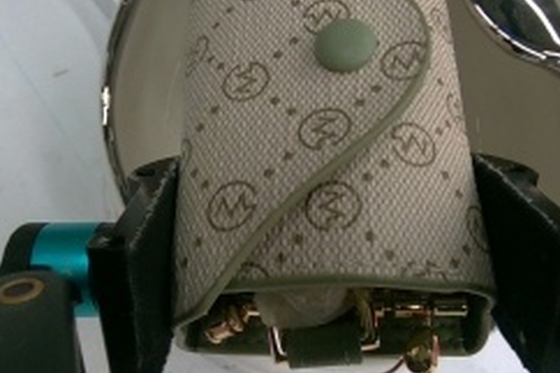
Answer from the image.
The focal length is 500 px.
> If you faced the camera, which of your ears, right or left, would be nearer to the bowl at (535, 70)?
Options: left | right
left
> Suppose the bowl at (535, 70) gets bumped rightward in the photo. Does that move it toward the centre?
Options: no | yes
no
